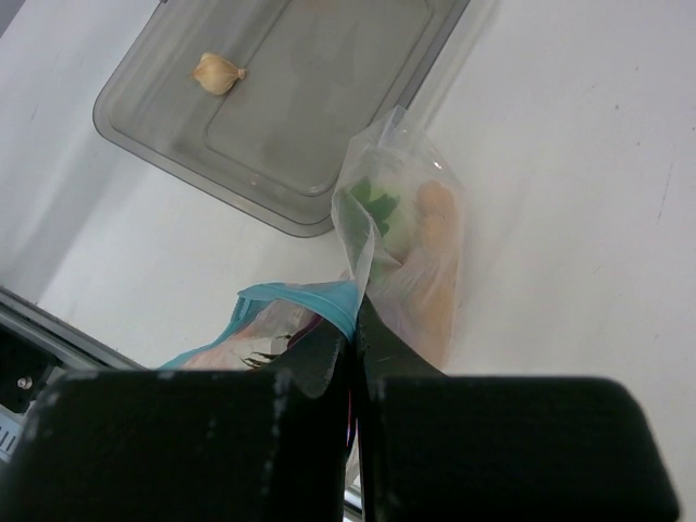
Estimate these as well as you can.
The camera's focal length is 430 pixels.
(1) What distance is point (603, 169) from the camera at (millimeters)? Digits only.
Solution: 447
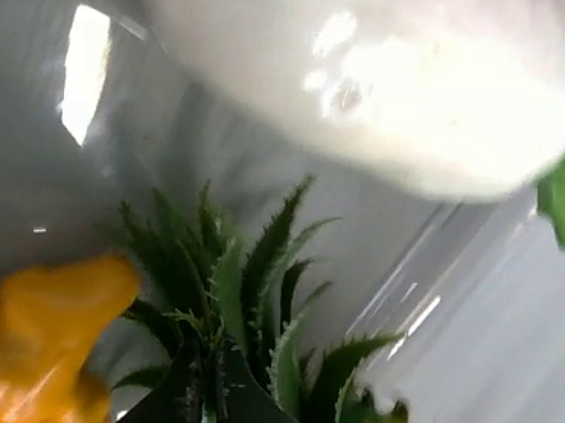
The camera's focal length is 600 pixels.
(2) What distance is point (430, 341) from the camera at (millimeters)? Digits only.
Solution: 277
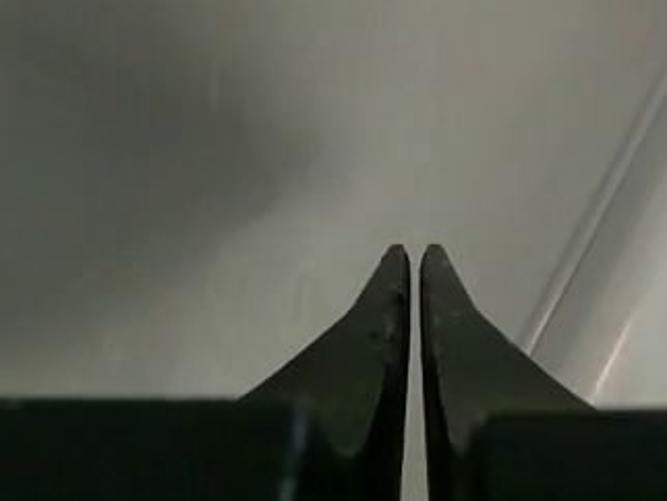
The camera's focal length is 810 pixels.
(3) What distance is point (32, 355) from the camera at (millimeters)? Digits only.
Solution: 146
